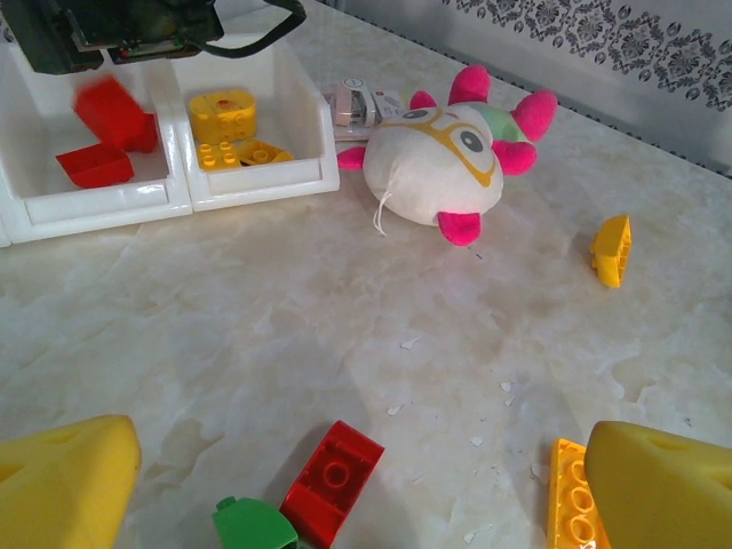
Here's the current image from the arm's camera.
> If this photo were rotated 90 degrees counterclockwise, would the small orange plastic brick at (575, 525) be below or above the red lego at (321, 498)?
Above.
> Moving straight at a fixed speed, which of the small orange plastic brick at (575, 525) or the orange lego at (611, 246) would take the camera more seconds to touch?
The orange lego.
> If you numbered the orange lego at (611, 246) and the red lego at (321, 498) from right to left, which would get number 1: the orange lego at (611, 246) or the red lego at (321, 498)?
The orange lego.
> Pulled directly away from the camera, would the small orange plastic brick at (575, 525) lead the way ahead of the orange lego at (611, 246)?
No.
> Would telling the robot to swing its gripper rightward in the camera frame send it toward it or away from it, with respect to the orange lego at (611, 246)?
Toward it.
